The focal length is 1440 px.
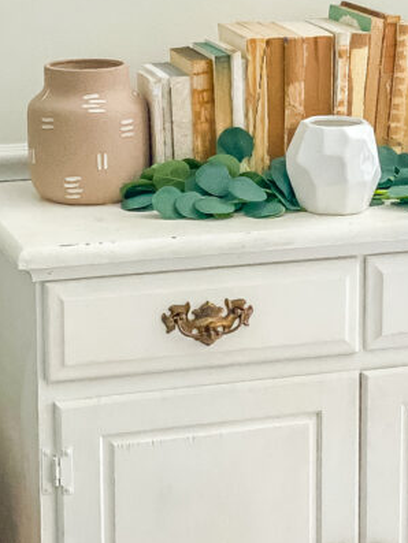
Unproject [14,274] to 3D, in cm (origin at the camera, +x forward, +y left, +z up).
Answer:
(199, 26, 0)

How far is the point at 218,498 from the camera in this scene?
198 cm

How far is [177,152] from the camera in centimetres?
209

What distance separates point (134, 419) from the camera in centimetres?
193

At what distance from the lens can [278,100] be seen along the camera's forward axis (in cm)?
209

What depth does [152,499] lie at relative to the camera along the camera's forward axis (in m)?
1.96

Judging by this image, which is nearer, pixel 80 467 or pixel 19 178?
pixel 80 467

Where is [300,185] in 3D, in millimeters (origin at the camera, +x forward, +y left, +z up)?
(1971, -133, 119)

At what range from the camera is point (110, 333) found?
1888mm

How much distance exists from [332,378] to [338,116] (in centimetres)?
37

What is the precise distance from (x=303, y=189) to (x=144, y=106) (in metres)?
0.28

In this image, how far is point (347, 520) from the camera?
205cm

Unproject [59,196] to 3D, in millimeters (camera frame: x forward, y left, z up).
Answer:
(2035, 203, 106)

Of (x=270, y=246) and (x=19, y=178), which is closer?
(x=270, y=246)

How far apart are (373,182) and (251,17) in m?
0.49

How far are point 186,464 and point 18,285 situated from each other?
33 cm

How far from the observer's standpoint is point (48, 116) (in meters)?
2.01

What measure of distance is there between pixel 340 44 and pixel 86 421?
0.65 metres

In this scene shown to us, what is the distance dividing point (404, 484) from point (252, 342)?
1.06ft

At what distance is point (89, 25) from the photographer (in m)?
2.26
